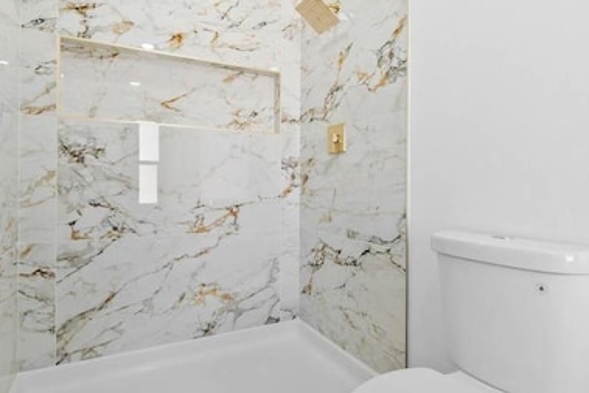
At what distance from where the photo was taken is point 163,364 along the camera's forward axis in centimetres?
164

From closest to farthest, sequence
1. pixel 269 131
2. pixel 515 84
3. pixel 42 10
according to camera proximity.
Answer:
pixel 515 84, pixel 42 10, pixel 269 131

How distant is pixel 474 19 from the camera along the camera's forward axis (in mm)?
1092

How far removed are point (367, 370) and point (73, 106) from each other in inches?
67.1

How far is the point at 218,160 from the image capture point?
1749mm

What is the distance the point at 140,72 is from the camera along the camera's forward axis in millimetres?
1614

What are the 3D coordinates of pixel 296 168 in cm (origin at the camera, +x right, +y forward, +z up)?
(0, 197, 16)

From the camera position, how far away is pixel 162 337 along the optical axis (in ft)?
5.49

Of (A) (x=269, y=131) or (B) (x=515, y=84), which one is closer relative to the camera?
(B) (x=515, y=84)

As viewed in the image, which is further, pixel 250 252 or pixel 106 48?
pixel 250 252

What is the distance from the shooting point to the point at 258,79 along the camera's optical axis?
1892 mm

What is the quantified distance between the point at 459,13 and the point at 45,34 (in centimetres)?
158

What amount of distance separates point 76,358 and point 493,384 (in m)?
1.56

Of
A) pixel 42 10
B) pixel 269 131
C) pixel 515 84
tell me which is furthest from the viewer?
pixel 269 131

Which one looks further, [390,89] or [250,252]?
[250,252]

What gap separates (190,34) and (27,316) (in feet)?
4.65

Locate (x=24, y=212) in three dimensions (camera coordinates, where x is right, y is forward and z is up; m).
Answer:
(-1.10, 1.39, -0.06)

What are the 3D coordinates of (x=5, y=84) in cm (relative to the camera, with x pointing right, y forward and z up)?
(-101, 117, 39)

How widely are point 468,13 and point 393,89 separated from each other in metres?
0.35

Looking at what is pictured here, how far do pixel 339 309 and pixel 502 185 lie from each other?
95 centimetres

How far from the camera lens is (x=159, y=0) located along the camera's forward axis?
1.59m

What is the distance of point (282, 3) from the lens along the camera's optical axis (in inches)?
74.5

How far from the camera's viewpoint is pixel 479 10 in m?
1.08
